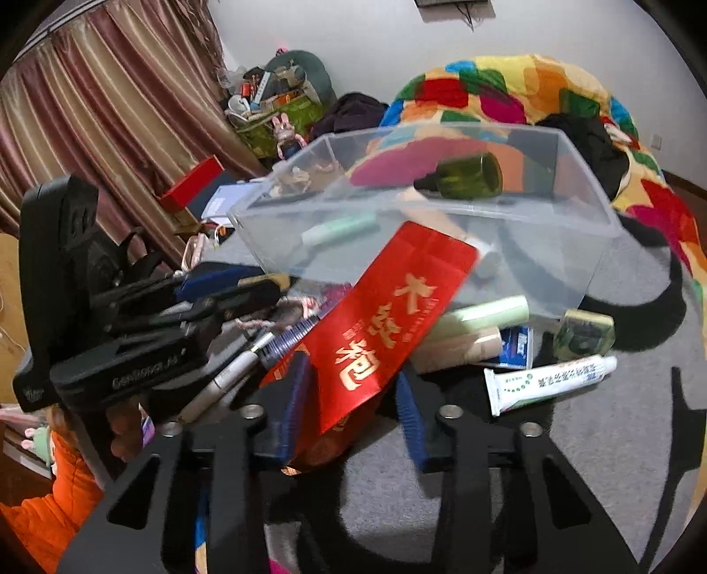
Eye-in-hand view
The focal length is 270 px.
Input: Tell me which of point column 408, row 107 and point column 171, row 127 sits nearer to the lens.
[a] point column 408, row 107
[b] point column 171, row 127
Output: [a] point column 408, row 107
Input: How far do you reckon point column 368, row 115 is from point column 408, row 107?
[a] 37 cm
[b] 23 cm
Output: [b] 23 cm
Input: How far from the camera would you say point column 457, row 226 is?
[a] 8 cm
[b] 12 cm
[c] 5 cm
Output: [b] 12 cm
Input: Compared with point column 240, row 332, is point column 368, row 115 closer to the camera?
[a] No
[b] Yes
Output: [a] No
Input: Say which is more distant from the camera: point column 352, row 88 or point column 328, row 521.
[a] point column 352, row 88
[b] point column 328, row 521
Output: [a] point column 352, row 88
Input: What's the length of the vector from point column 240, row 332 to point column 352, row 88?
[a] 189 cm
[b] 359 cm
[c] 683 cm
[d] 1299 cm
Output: [a] 189 cm
